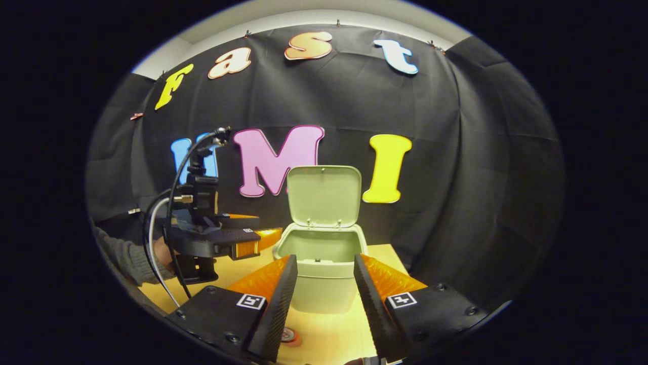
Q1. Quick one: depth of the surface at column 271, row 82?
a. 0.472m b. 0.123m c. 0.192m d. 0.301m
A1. a. 0.472m

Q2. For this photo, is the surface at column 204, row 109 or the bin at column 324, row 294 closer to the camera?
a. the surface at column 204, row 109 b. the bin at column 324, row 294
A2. b. the bin at column 324, row 294

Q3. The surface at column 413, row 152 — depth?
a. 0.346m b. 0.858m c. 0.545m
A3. c. 0.545m

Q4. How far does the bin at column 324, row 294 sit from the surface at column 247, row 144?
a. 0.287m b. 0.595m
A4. b. 0.595m

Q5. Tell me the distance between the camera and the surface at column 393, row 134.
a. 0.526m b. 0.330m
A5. a. 0.526m

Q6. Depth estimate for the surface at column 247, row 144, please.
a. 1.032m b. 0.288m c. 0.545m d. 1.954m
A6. c. 0.545m

